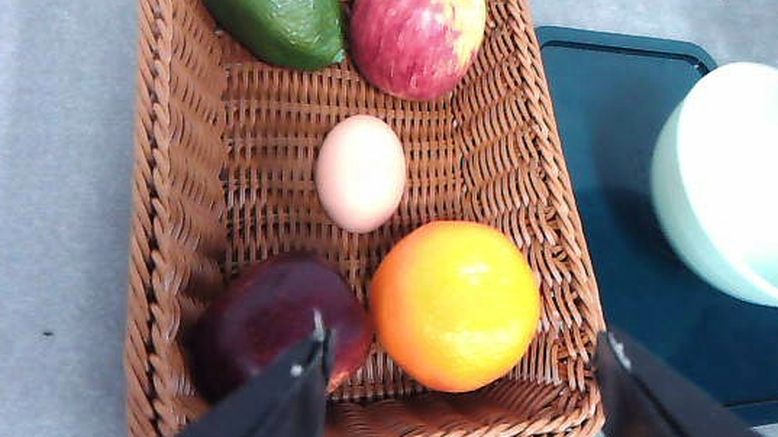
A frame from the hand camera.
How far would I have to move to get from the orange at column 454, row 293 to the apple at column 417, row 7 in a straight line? 142 mm
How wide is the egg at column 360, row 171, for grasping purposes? 43 mm
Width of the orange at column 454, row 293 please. 74 mm
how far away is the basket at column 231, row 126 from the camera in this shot 338 mm
